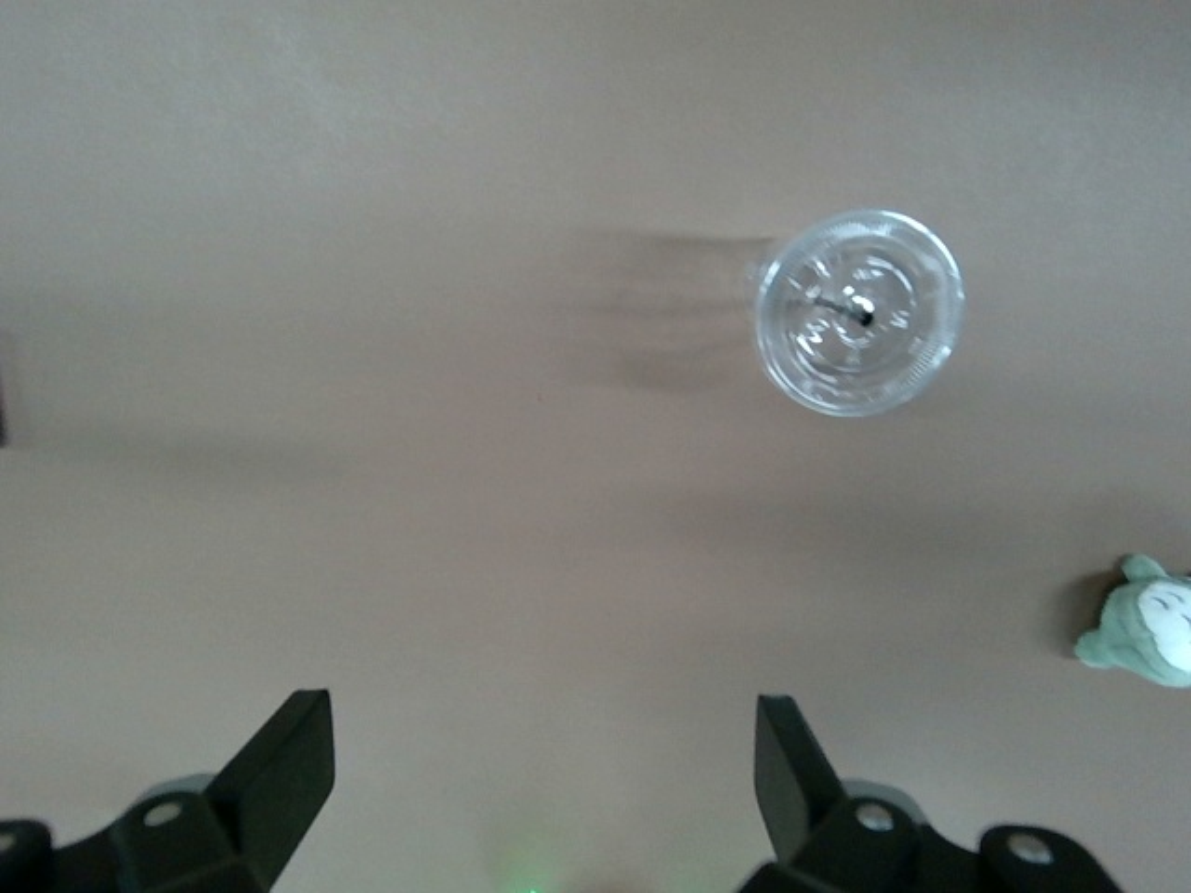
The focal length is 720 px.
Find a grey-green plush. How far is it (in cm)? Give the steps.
Pixel: (1145, 626)
Edge pixels: (1131, 670), (1159, 564)
Size in pixels = sqrt((1159 - 1131)^2 + (670 - 564)^2) = 110 px
Actual size ≈ 8.3 cm
Depth = focal length * actual size / size in pixels = 720 * 8.3 / 110 = 54.3 cm
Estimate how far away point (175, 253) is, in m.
0.466
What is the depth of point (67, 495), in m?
0.519
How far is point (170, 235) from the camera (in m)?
0.462
